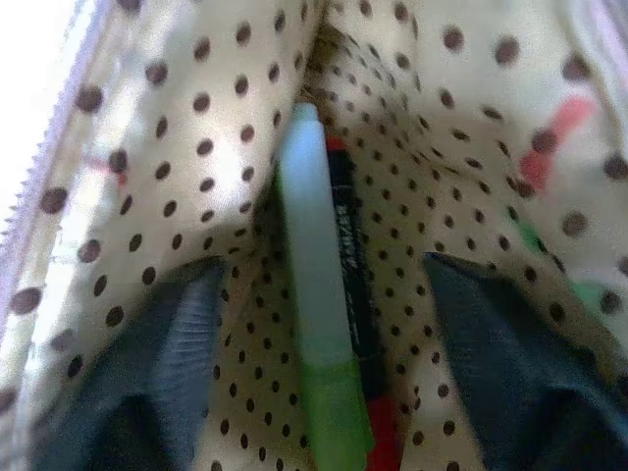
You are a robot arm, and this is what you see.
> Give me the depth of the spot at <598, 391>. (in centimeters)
5.7 centimeters
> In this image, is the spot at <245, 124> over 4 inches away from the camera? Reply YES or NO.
NO
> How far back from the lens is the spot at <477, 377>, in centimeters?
7.5 centimeters
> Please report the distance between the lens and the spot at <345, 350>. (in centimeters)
11.6 centimeters
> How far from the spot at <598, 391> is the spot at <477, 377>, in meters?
0.021 meters
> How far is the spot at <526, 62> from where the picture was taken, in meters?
0.061 meters
